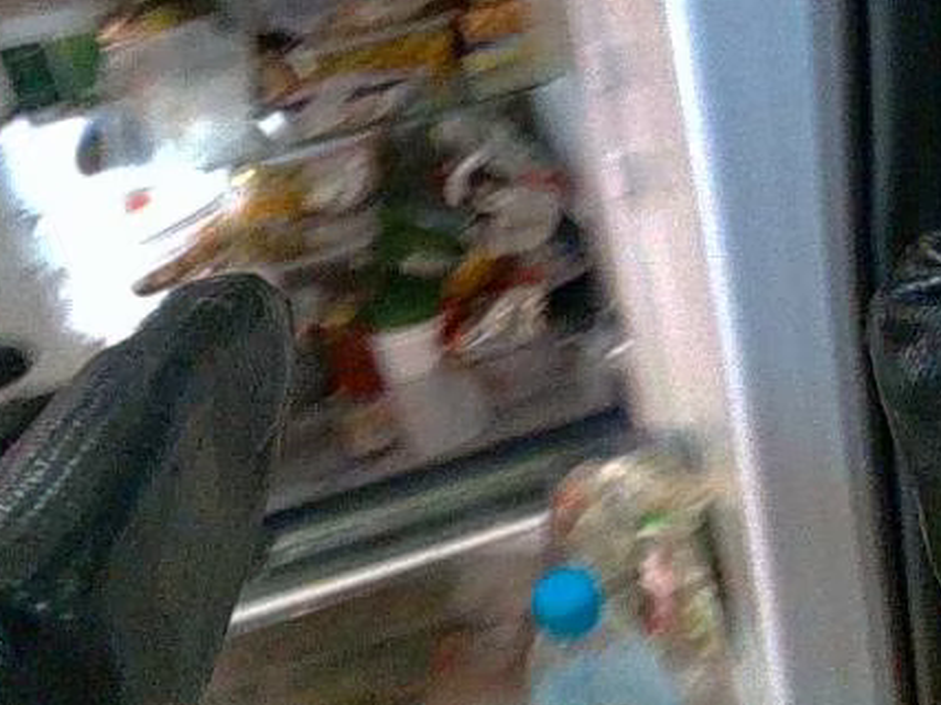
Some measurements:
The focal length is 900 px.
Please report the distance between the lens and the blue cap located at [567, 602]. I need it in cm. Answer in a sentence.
The distance from the camera to the blue cap located at [567, 602] is 39.5 cm.

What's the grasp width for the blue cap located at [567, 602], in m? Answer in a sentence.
The width across the blue cap located at [567, 602] works out to 0.031 m.

